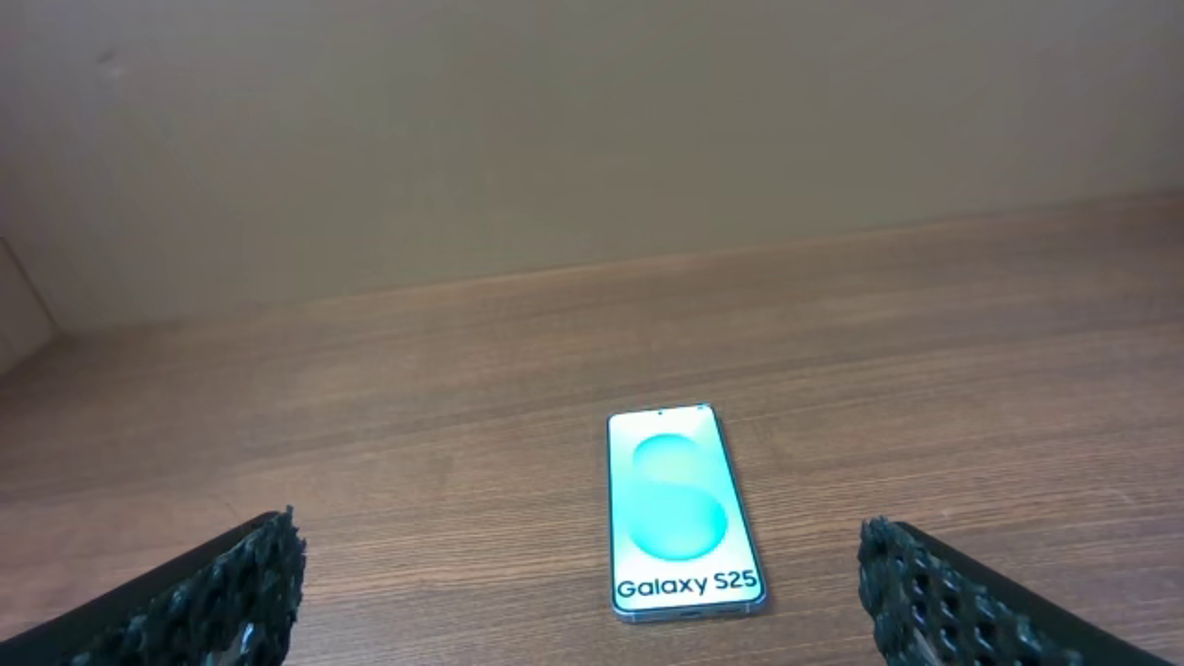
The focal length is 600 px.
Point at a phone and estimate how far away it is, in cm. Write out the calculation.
Position in the image: (685, 565)
Opposite edges: (608, 518), (741, 508)
Apparent size = √((741 − 608)² + (518 − 508)²) = 133 px
True size ≈ 6.9 cm
Depth = focal length × true size / apparent size = 600 × 6.9 / 133 = 31.1 cm
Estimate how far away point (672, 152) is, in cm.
57.3
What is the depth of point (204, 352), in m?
0.545
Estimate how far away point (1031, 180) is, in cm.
61.1
